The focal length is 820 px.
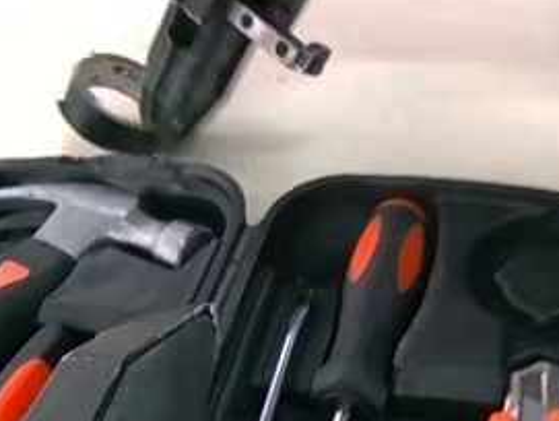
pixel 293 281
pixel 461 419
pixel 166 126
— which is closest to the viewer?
pixel 461 419

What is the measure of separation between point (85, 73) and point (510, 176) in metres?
0.19

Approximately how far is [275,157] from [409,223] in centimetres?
9.8

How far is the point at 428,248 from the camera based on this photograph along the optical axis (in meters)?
0.30

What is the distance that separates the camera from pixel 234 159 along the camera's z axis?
38.1 centimetres

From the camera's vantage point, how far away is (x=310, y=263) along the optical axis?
0.31 m

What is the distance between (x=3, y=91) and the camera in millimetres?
452

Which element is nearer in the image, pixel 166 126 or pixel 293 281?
pixel 293 281

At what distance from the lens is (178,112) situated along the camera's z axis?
14.28 inches

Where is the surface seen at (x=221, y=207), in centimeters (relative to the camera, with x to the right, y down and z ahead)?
(-2.1, -0.1, 32.7)

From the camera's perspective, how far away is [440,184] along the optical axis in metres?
0.30

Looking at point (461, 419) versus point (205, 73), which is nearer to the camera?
point (461, 419)

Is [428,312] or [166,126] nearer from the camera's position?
[428,312]

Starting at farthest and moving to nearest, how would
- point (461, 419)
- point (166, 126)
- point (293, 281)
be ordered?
point (166, 126) > point (293, 281) > point (461, 419)

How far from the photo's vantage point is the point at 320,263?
307 mm

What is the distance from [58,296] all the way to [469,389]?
15.0cm

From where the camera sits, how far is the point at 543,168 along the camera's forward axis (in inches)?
13.66

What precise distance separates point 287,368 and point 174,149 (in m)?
0.15

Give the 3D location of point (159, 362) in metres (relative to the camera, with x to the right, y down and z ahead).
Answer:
(-0.012, 0.015, 0.084)

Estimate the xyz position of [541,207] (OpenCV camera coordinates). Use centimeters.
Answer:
(9.6, -0.2, 29.1)

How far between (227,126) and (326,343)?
6.06 inches

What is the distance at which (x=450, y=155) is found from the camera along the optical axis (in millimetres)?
361

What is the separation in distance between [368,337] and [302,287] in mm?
41
